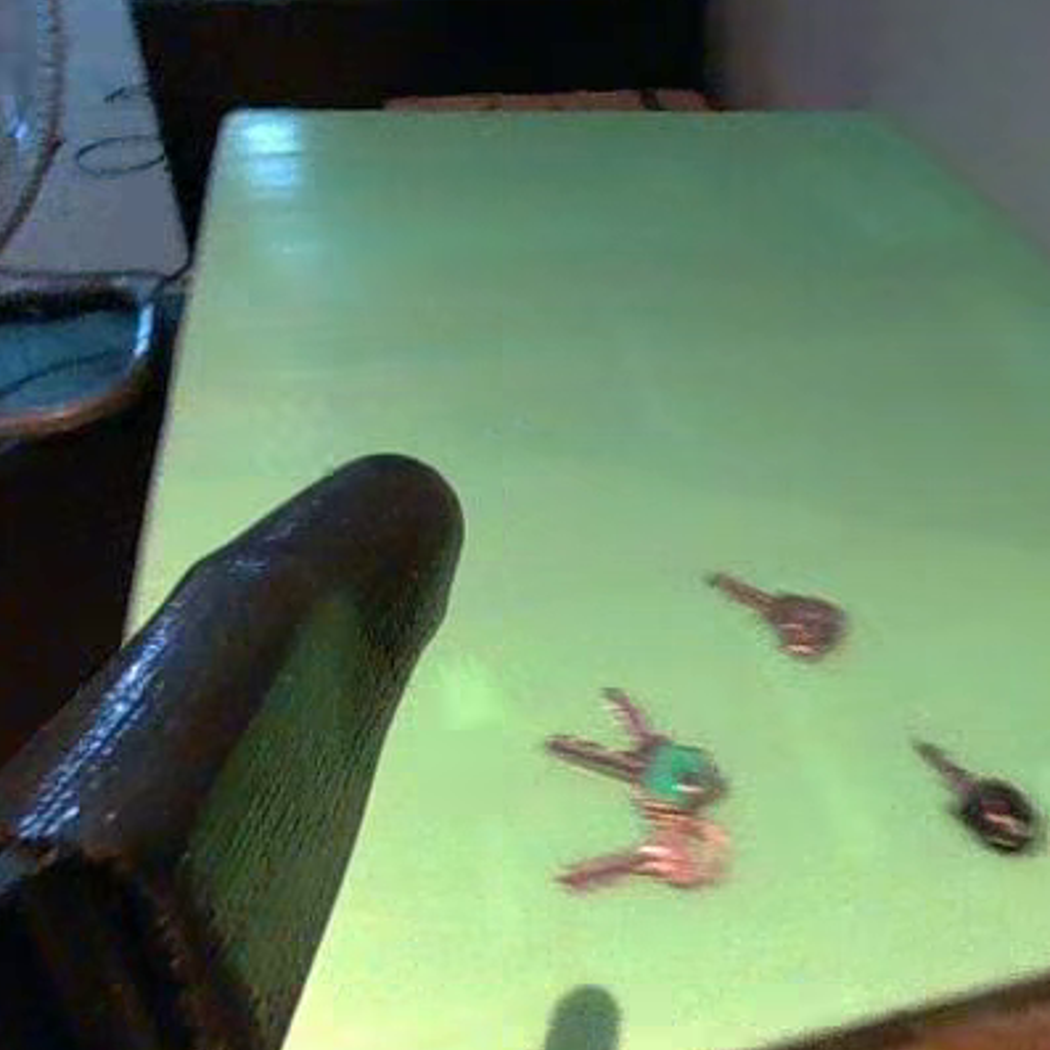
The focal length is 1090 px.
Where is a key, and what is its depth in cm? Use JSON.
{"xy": [993, 805], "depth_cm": 32.2}
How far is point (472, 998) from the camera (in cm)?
26.8
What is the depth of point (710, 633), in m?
0.37
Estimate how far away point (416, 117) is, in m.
0.75
